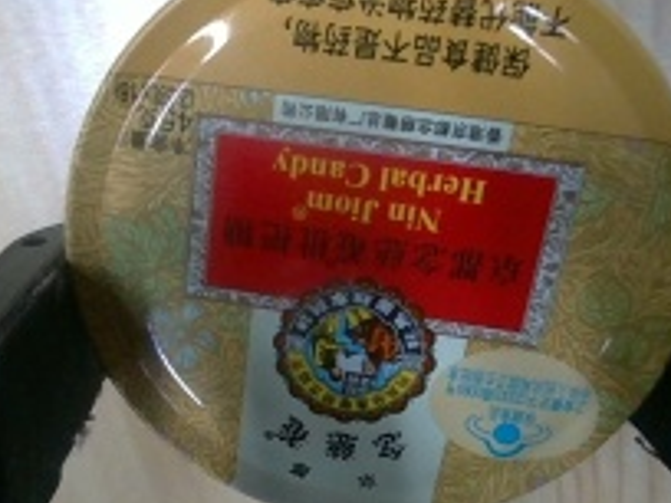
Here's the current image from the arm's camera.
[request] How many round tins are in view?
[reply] There is one round tin.
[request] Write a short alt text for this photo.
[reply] A round gold tin with a red label, seen upside down between two black gripper fingers.
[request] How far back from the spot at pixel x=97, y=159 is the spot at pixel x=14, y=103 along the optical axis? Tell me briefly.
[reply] 5.6cm more distance.
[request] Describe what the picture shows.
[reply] A round, gold-coloured tin of Nin Jiom Herbal Candy appears upside down over a pale surface, with a black gripper finger on either side.
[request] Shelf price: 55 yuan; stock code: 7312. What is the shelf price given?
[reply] The shelf price is 55 yuan.
